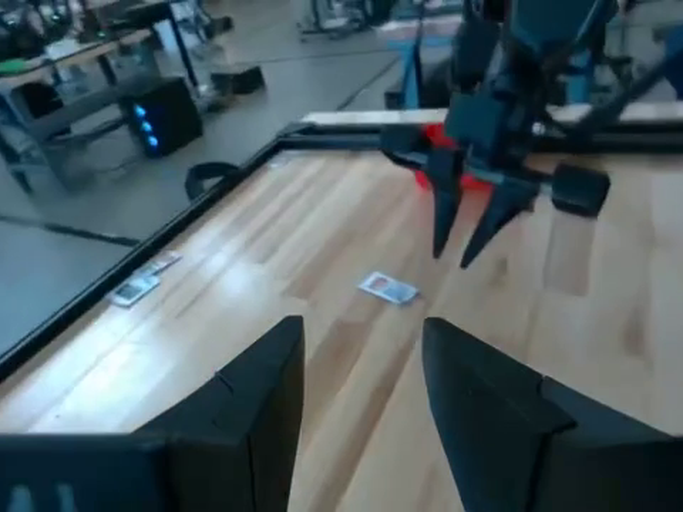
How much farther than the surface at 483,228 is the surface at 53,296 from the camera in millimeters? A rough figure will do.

The surface at 53,296 sits deeper in the scene than the surface at 483,228, by 1914 mm.

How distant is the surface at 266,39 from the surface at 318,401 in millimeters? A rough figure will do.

The actual distance between the surface at 318,401 and the surface at 266,39 is close to 5571 mm.

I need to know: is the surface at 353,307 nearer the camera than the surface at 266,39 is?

yes

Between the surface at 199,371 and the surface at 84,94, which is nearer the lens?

When the surface at 84,94 and the surface at 199,371 are compared by distance to the camera, the closer is the surface at 199,371.

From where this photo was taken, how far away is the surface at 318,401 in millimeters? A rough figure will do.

The surface at 318,401 appears at a camera distance of 396 mm.

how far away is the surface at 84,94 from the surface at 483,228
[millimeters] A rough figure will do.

The 3D distance between the surface at 483,228 and the surface at 84,94 comes to 3742 mm.

